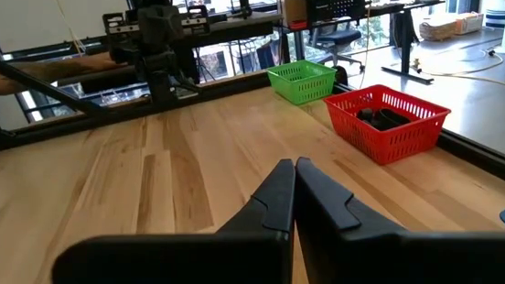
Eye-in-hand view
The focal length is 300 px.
will need to grip the red basket near (387,146), how wide is it
Measure in centimetres. Format: JSON
Answer:
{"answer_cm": 16.1}
In terms of depth, which comes first from the camera: the green basket near (300,89) or the red basket near (387,146)? Format: JSON
Answer:
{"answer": "red basket"}
how far away is the green basket near (300,89) from the red basket near (387,146)
Measure in centimetres. Format: JSON
Answer:
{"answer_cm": 27.2}
